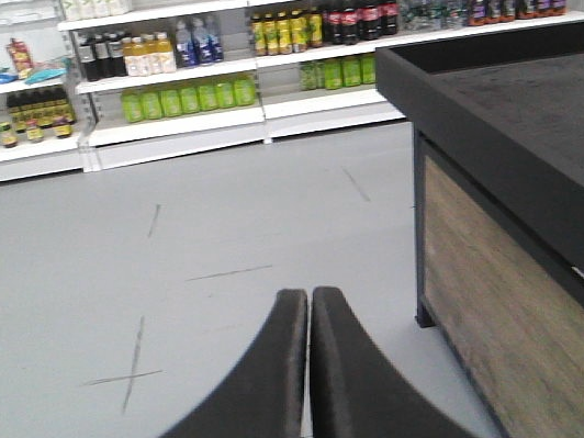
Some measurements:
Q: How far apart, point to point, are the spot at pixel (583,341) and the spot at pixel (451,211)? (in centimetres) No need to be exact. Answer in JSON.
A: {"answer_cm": 43}
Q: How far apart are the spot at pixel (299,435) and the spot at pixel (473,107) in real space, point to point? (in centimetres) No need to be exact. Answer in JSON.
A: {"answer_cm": 80}
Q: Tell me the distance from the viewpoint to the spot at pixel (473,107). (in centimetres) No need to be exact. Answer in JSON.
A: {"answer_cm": 80}
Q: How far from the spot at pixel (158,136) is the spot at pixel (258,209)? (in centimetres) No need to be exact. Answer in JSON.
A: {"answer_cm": 88}
